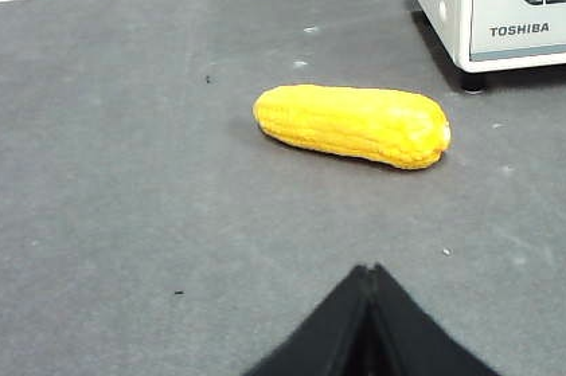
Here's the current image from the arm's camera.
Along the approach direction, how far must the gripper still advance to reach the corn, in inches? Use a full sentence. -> Moving straight along its axis, the tool tip reaches the level of the corn after 9.1 inches.
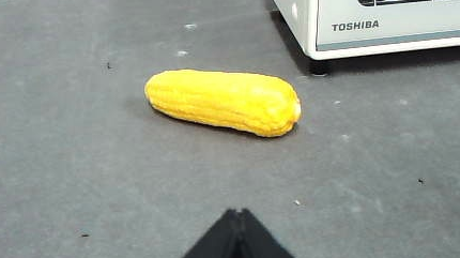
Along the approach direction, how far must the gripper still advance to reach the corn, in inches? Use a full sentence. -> Moving straight along its axis, the tool tip reaches the level of the corn after 9.2 inches.
